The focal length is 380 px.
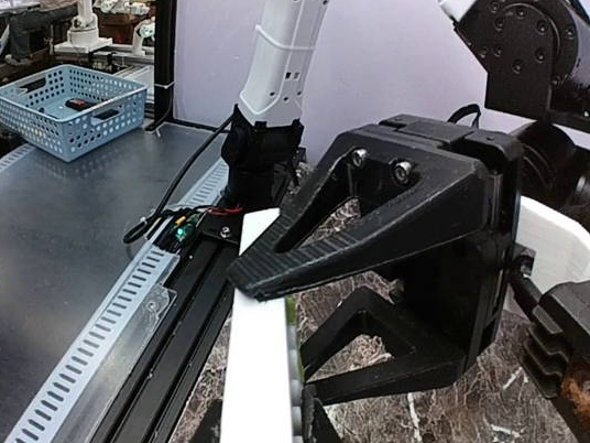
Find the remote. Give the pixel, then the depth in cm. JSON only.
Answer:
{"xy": [259, 398], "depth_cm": 7.5}

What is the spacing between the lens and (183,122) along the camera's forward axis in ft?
2.353

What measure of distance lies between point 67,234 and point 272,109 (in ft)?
0.978

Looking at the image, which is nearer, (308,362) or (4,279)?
(308,362)

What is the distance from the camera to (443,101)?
0.591m

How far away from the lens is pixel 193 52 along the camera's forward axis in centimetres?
63.2

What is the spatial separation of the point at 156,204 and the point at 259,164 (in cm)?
15.9

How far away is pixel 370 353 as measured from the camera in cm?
37.1

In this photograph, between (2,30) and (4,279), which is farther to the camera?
(2,30)

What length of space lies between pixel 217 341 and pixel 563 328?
0.318 m

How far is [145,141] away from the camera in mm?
635

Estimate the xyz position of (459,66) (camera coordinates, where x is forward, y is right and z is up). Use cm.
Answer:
(55.1, 27.6, 25.4)

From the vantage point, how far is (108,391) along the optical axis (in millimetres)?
279

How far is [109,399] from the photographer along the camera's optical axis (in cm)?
27.4

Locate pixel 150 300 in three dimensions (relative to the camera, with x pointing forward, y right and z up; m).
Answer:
(0.369, -0.151, -0.083)

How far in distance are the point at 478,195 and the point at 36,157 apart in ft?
2.206

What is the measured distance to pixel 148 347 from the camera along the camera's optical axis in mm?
328
